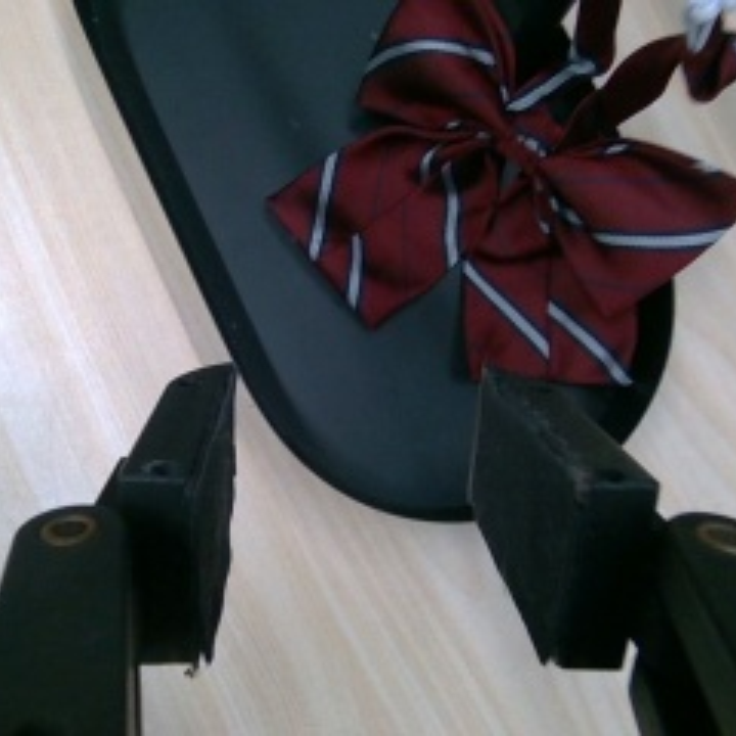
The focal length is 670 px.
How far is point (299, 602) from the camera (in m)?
0.248
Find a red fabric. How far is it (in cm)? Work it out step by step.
Pixel: (565, 210)
Opposite edges: (372, 59), (685, 265)
Apparent size = √((685 - 372)² + (265 - 59)²) = 375 px
Real size ≈ 12.6 cm
Depth = focal length · real size / apparent size = 670 · 12.6 / 375 = 22.5 cm
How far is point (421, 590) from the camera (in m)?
0.250
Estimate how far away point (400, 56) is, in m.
0.228
